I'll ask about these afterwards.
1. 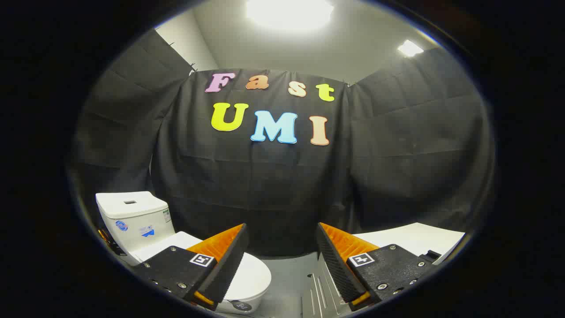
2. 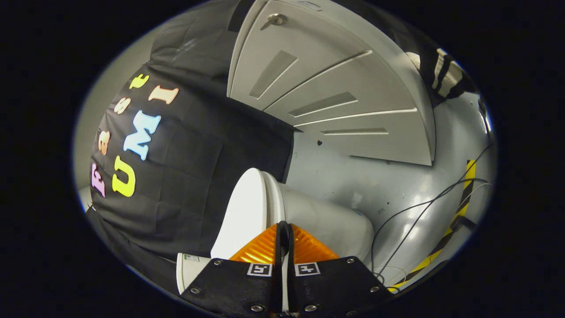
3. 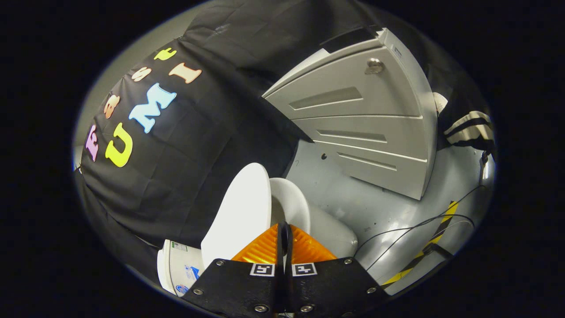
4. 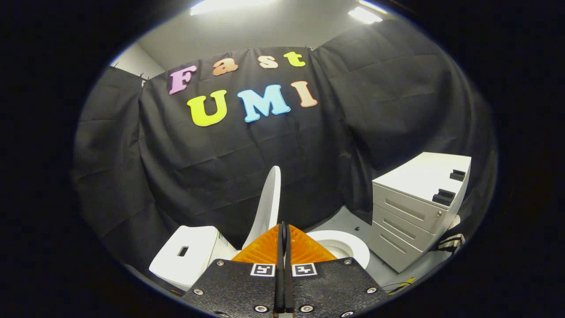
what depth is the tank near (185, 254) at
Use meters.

0.251 m.

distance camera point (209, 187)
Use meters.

0.889 m.

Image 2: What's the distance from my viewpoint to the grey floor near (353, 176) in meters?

0.553 m.

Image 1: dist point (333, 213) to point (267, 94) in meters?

1.300 m.

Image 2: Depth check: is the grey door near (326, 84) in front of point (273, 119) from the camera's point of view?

Yes.

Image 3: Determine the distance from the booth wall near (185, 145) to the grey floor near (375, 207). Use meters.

1.093 m.

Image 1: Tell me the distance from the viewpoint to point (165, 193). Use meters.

0.833 m.

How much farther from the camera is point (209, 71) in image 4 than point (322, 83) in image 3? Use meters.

0.651 m.

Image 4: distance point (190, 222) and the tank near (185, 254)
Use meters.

0.708 m.

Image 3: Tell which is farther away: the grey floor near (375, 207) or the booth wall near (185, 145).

The booth wall.

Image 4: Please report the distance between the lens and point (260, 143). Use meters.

0.985 m.

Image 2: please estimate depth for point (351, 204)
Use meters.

0.522 m.

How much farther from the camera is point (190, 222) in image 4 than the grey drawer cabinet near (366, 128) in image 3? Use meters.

0.556 m.

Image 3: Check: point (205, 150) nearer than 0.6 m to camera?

No.

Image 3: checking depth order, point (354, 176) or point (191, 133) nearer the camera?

Point (354, 176).

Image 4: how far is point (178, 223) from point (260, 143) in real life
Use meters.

0.925 m.

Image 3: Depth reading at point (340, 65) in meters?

0.131 m.

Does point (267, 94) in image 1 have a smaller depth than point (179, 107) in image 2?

No.

